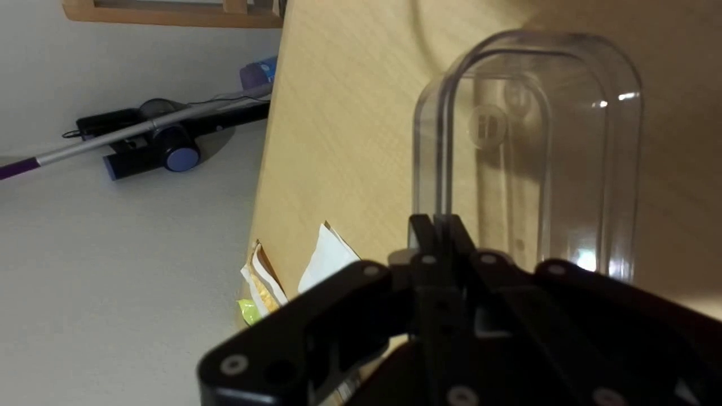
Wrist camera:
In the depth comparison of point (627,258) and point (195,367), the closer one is point (627,258).
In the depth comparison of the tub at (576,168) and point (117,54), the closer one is the tub at (576,168).
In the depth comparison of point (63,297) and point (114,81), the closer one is point (63,297).
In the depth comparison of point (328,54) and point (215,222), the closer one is point (328,54).
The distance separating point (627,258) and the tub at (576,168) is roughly 5.0 cm.
